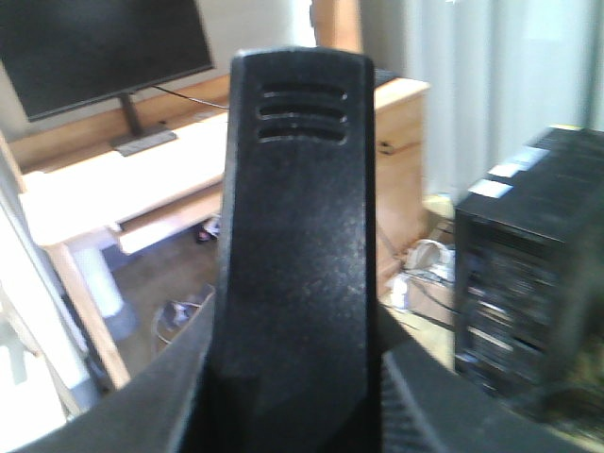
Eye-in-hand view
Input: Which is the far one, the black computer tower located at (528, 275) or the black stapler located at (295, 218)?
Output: The black computer tower.
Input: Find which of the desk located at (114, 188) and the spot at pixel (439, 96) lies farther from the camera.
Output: The spot at pixel (439, 96).
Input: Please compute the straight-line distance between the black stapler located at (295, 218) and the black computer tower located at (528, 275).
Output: 106.0 cm.
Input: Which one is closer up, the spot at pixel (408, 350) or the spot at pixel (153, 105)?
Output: The spot at pixel (408, 350).
